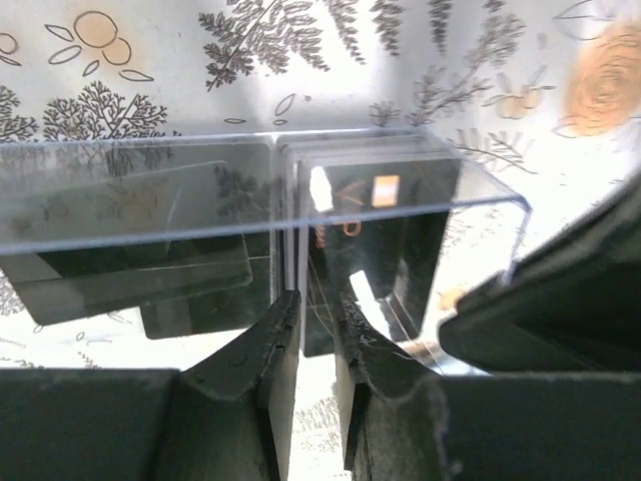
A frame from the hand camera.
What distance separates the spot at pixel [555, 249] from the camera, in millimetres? Roughly 125 millimetres from the viewpoint.
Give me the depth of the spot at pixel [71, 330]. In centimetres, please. I'd say 17.8 centimetres.
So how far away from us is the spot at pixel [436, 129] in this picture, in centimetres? About 17.0 centimetres.
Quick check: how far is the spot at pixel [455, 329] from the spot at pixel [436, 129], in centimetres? It's about 7.8 centimetres.
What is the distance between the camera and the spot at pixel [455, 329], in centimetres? Looks like 14.5 centimetres.
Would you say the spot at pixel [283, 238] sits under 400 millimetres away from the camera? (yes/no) Yes
